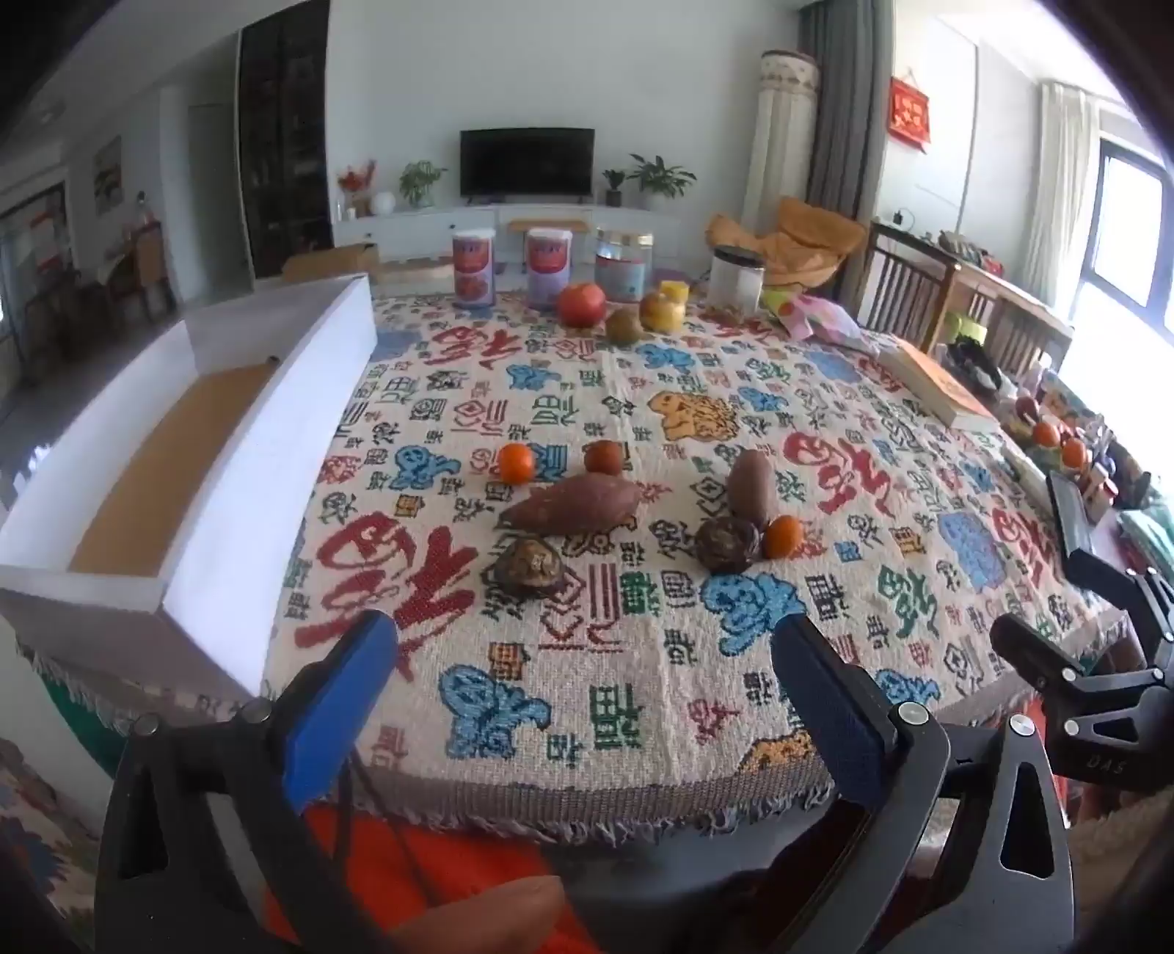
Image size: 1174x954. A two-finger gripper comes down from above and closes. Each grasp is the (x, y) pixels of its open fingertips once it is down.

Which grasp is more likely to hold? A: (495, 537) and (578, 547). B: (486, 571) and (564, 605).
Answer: B

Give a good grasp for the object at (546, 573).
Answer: [[477, 578], [579, 573]]

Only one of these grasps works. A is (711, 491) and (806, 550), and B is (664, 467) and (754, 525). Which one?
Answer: A

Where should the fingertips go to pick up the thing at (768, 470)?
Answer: [[709, 506], [809, 550]]

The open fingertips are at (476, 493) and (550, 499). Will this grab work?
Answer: No

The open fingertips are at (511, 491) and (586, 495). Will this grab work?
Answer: No

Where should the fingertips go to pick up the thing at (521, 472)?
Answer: [[486, 478], [548, 474]]

